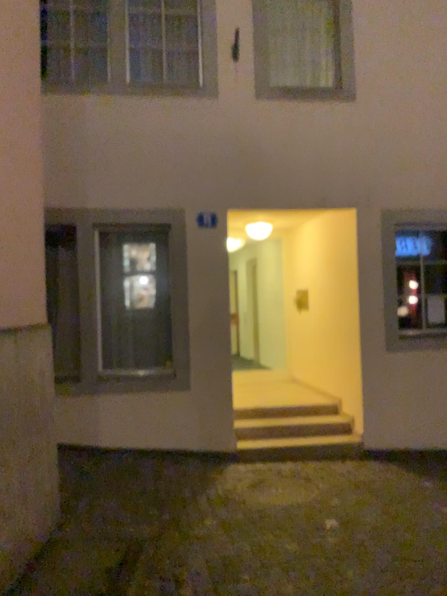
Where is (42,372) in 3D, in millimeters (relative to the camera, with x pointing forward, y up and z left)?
(3332, -539, 1201)

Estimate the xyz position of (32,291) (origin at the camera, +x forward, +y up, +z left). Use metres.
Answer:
(3.15, 0.00, 1.20)

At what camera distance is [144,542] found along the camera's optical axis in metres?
3.30

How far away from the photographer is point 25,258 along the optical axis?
3137 mm

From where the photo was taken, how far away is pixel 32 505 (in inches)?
122

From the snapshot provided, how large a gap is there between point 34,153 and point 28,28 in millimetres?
860

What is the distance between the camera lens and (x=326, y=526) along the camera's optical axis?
3543mm

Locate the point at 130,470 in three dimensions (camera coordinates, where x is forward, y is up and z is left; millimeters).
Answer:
(4672, -1668, 859)

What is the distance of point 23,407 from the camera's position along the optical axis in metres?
2.98

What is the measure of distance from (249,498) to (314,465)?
1.13 meters

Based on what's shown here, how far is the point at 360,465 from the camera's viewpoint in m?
4.99

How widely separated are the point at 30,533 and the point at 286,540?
163 centimetres

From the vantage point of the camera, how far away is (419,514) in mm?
3805

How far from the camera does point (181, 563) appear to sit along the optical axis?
119 inches

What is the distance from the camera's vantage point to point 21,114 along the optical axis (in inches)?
122
